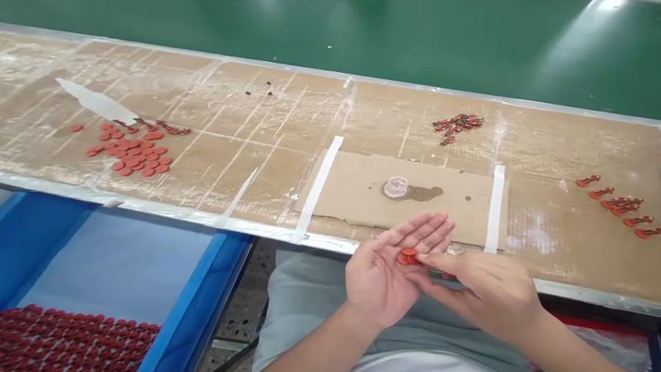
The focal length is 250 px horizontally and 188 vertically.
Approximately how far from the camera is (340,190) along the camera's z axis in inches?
14.58

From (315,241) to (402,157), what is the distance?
0.712ft

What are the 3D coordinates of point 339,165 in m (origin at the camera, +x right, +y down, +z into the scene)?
(0.017, -0.043, 0.393)

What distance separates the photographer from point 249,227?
0.38 meters

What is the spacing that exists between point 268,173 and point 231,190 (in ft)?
0.21

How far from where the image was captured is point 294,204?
1.240 feet

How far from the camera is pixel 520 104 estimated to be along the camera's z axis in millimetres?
412

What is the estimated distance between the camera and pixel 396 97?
0.45 meters

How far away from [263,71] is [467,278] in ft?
1.91

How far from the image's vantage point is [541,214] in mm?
314

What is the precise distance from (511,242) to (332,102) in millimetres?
426

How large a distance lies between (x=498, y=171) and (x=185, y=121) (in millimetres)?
552

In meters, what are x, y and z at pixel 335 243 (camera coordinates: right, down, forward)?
(0.008, 0.106, 0.345)

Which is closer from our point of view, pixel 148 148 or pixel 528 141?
pixel 528 141

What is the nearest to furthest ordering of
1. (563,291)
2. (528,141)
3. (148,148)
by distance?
(563,291)
(528,141)
(148,148)

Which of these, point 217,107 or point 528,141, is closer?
point 528,141

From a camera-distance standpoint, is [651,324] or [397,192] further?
[651,324]

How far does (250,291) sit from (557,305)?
1148mm

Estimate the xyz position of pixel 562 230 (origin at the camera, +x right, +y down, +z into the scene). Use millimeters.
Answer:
(333, 85, 299)

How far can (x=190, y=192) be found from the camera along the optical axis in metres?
0.42

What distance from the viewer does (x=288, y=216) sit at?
37.3 cm

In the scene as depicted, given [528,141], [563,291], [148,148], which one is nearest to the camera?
[563,291]

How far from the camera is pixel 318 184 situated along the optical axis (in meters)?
0.38
